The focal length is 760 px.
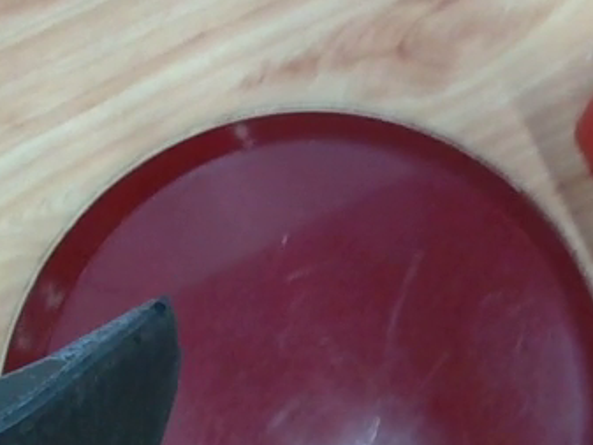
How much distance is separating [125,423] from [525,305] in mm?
284

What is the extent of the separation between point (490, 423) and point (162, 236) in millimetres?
194

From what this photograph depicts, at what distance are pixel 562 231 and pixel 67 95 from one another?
0.280 meters

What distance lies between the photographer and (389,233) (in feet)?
1.287

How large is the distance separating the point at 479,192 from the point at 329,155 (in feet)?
0.267

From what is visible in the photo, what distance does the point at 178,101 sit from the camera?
1.417 ft

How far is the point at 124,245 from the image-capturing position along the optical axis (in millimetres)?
417

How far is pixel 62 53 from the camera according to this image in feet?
1.478

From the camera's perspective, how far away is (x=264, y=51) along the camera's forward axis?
1.405 ft

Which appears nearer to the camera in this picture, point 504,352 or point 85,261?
point 504,352

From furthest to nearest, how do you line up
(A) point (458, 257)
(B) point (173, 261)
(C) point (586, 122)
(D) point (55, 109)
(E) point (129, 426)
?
(D) point (55, 109) → (B) point (173, 261) → (A) point (458, 257) → (C) point (586, 122) → (E) point (129, 426)

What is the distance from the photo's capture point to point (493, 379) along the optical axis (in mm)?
368

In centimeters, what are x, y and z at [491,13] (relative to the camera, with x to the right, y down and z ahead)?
(10.7, -11.5, 40.8)

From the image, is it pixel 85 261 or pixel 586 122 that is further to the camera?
pixel 85 261

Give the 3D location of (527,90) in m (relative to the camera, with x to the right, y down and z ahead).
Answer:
(0.124, -0.071, 0.396)

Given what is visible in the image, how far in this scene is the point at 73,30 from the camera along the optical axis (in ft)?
1.483

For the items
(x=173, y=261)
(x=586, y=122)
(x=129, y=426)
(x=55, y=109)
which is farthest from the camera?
(x=55, y=109)

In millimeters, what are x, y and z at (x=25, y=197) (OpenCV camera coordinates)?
(-145, -13, 437)

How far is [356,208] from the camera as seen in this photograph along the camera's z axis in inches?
15.67

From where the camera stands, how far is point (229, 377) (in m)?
0.394

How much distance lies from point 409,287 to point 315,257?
51 millimetres

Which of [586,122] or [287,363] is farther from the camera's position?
[287,363]

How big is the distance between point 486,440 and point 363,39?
0.729 feet
